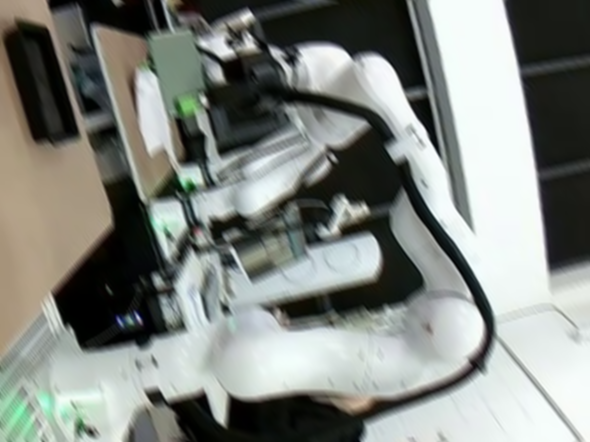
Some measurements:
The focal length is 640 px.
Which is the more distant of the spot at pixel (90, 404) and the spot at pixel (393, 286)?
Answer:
the spot at pixel (393, 286)
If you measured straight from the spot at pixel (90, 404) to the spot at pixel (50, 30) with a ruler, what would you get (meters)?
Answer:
about 0.61 metres
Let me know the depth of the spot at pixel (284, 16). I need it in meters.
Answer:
about 4.64 metres
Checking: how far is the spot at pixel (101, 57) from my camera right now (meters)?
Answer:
about 1.89 metres
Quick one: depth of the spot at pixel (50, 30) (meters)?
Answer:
about 0.95 metres
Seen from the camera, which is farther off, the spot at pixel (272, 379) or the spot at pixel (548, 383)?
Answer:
the spot at pixel (548, 383)
